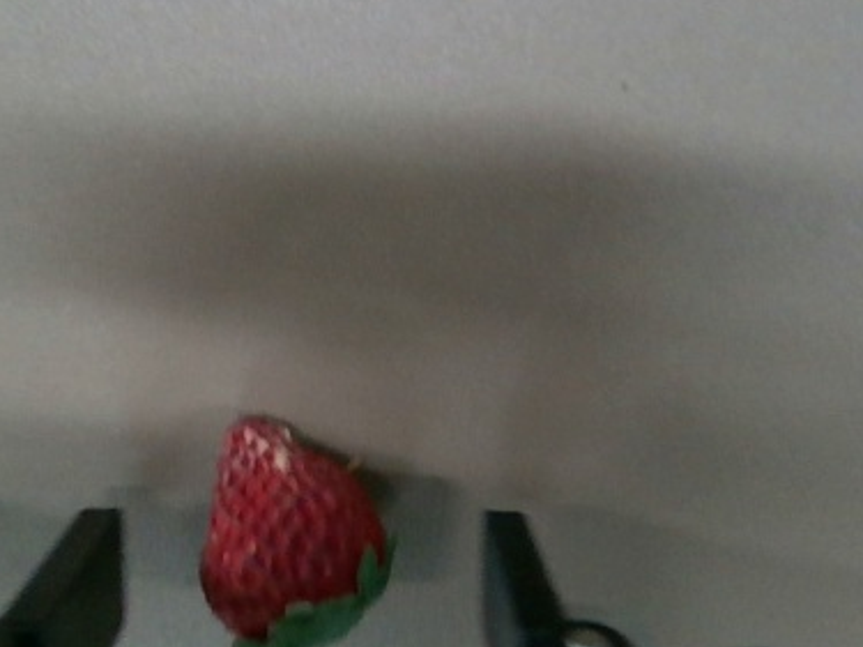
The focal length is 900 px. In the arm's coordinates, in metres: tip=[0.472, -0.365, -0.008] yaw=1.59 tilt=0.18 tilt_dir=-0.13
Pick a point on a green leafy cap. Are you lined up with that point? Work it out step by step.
Green leafy cap: at (309, 629)
Going straight down, the gripper lands at: (301, 552)
Gap right in the picture ~ 0.003 m
Gap up in the picture ~ 0.005 m (measured in the arm's xy plane; from this camera angle, the point appears below the landing spot)
Picture right, in the arm's axes = (cos(yaw), sin(yaw)) = (cos(1.59), sin(1.59)) = (-0.019, 1.000)
Picture up, in the arm's axes = (-sin(yaw), cos(yaw)) = (-1.000, -0.019)
Move = gap right * picture right + gap up * picture up = 0.003 * (-0.019, 1.000) + 0.005 * (-1.000, -0.019) = (-0.005, 0.003) m
New position = tip + move = (0.472, -0.365) + (-0.005, 0.003) = (0.467, -0.362) m
Length of the move = sqrt((-0.005)**2 + 0.003**2) = 0.006 m
Lined up (within 0.02 m)? 0.006 < 0.02, so yes
